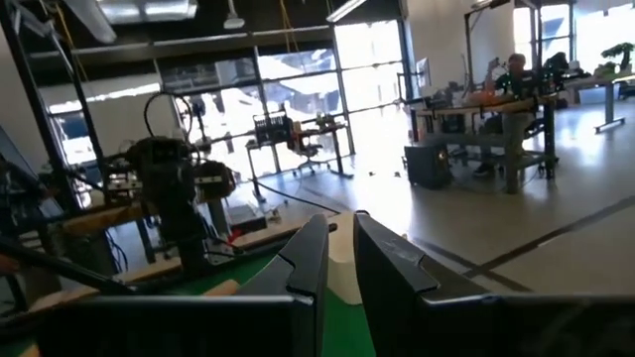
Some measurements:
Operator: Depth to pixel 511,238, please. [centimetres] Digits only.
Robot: 188.3
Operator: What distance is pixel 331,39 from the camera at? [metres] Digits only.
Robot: 4.245
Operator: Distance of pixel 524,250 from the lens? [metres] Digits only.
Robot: 1.779
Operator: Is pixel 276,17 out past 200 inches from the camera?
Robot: No.
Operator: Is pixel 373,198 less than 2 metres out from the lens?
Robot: No.
